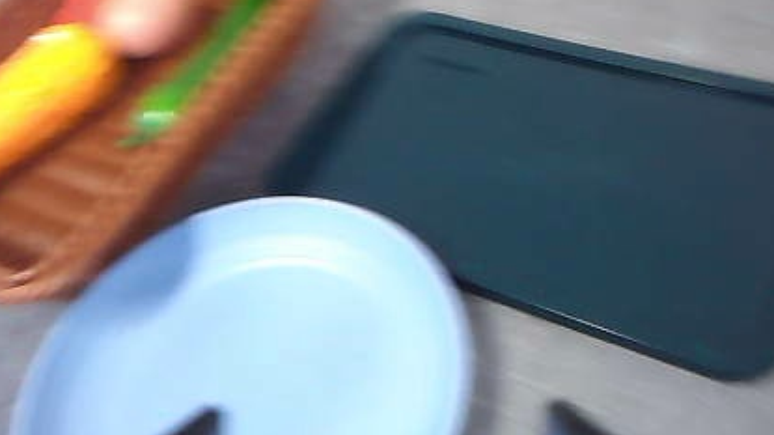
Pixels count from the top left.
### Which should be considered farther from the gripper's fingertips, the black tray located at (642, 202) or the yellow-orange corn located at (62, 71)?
The yellow-orange corn.

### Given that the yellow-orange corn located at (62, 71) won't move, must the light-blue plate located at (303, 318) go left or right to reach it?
Left.

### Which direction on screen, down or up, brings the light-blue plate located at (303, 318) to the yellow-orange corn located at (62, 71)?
Up.

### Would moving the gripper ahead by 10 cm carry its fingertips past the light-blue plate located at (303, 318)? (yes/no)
No.

